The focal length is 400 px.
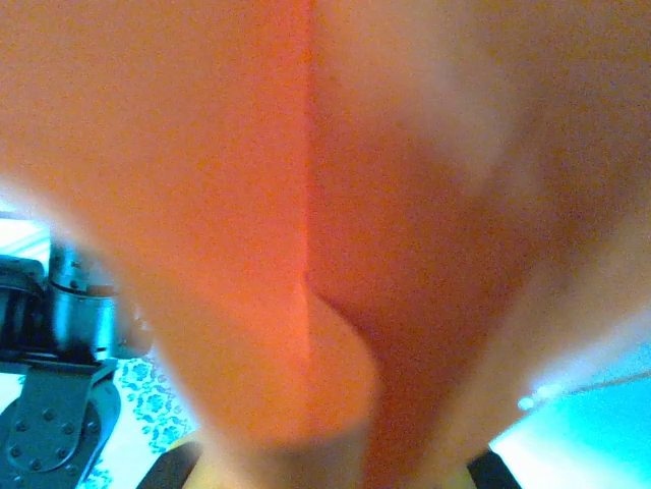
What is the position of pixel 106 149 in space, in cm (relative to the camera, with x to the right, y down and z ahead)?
(-6.6, -3.0, 11.9)

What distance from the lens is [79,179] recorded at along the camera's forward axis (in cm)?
12.5

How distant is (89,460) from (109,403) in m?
0.035

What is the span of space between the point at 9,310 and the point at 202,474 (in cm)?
26.1

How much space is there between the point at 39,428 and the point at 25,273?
9.6 cm

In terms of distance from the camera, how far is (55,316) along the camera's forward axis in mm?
251

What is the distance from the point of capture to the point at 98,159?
0.121 m

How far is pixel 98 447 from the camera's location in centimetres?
24.2

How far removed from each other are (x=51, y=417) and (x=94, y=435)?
0.026 m

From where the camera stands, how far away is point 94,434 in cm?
24.1

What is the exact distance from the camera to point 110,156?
0.389 feet

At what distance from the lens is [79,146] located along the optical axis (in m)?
0.122

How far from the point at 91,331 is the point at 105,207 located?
6.75 inches

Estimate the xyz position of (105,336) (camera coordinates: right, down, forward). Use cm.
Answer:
(-14.6, 5.8, 26.4)

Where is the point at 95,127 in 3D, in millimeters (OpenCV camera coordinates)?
(-69, -36, 118)

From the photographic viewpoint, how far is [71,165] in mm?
125

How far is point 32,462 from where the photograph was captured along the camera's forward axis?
226 millimetres
